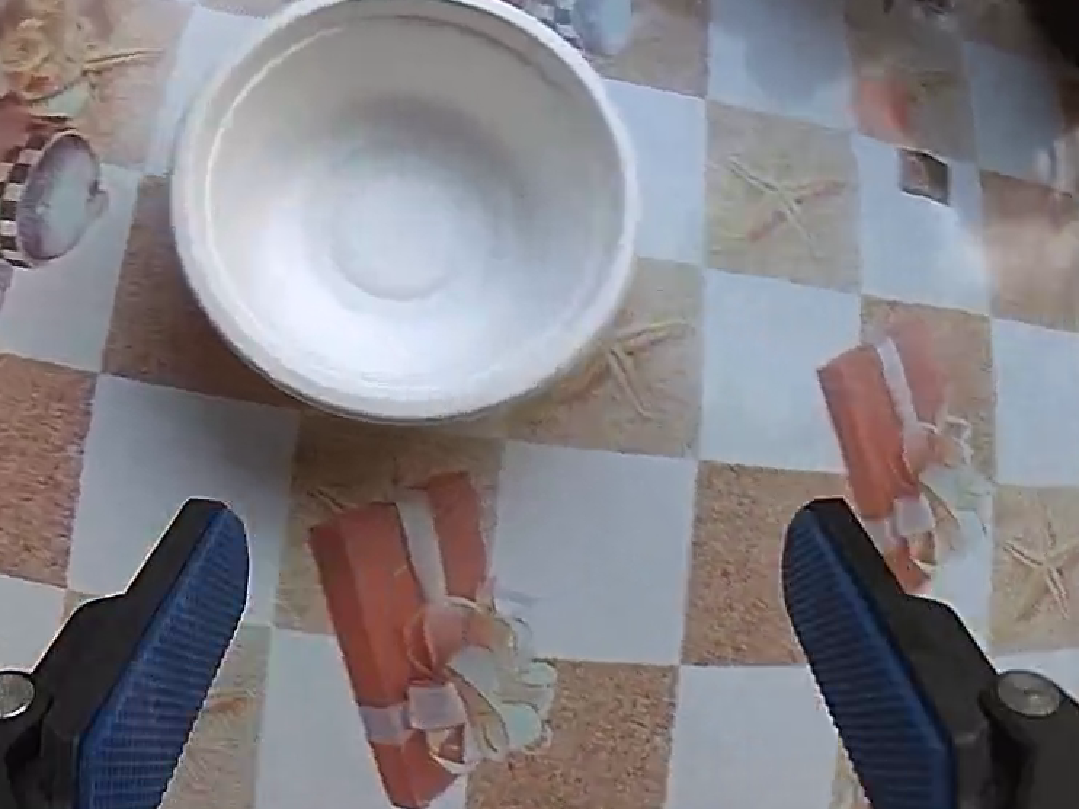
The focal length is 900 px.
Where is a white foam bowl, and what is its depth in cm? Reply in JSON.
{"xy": [402, 186], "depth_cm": 28.0}
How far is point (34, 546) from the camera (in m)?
0.22
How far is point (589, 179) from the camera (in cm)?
25.7
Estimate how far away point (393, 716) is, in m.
0.23
